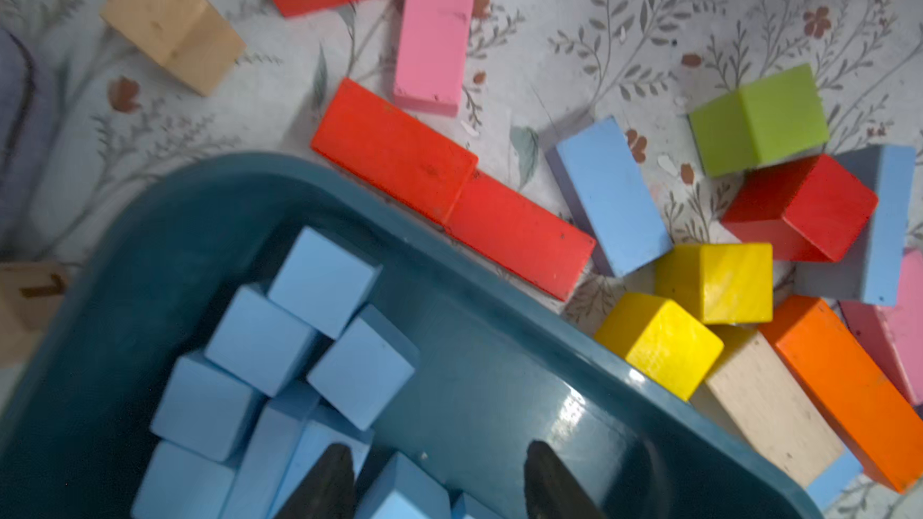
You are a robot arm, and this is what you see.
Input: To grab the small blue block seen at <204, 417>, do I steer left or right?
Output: The side of the gripper that the small blue block seen at <204, 417> is on is the left.
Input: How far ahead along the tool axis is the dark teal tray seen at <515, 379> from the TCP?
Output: For the fingertips to be even with the dark teal tray seen at <515, 379>, the arm must advance 5.6 cm.
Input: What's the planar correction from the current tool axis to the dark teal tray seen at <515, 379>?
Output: The sideways and vertical offset from the gripper's axis to the dark teal tray seen at <515, 379> is 3.0 cm to the right and 2.8 cm down.
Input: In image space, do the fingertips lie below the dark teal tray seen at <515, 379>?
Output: Yes.
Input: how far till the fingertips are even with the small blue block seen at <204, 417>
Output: Along where the gripper points, the separation between its tips and the small blue block seen at <204, 417> is 2.5 cm.
